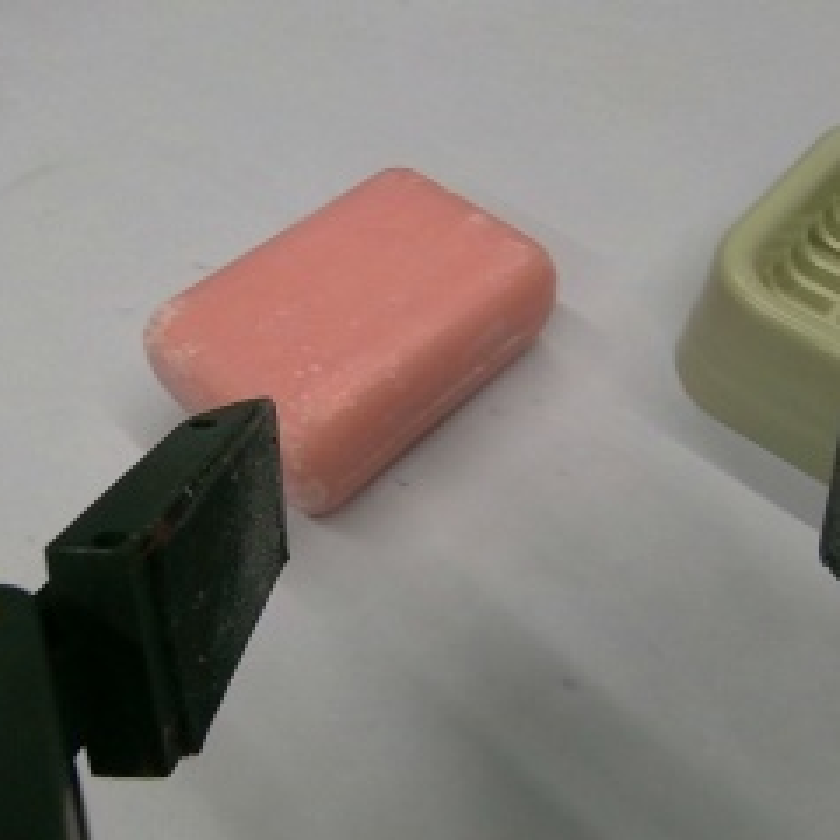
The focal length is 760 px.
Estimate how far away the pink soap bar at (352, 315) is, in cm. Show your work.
True span: about 5.4 cm
Endpoints: (282, 232), (440, 419)
Span in the image = sqrt((440 - 282)^2 + (419 - 232)^2) = 245 px
Depth = focal length * true span / span in the image = 760 * 5.4 / 245 = 16.8 cm
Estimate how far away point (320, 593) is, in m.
0.148
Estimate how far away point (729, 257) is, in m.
0.157
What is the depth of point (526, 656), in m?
0.141
